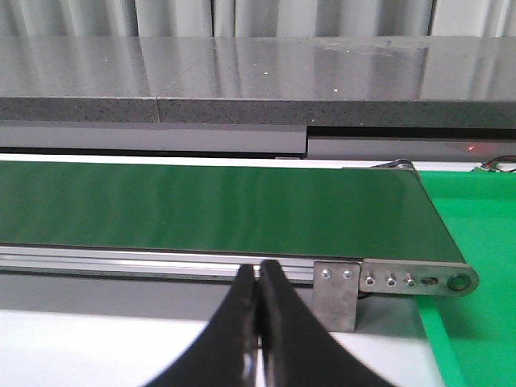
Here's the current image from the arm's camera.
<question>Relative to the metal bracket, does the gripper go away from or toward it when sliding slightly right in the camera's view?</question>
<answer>toward</answer>
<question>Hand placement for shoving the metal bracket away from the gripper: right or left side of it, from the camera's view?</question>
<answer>left</answer>
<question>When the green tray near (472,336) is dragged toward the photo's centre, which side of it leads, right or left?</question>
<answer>left</answer>
